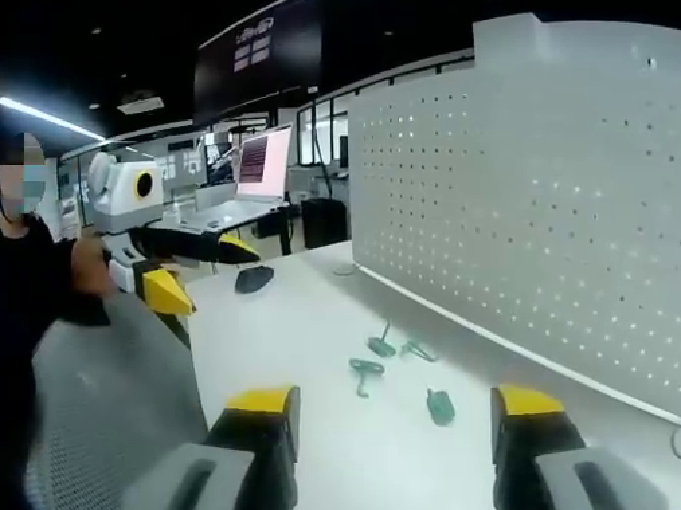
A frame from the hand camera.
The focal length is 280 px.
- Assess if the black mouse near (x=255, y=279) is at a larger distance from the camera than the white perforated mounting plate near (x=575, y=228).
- Yes
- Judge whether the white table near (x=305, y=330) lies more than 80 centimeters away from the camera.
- No
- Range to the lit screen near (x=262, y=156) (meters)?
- The depth is 0.892 meters.
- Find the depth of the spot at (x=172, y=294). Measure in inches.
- About 6.9 inches from the camera.
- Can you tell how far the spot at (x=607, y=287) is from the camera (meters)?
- Roughly 0.196 meters from the viewpoint.
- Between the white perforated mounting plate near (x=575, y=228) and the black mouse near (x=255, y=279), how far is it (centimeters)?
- Looks like 57.5 centimeters.
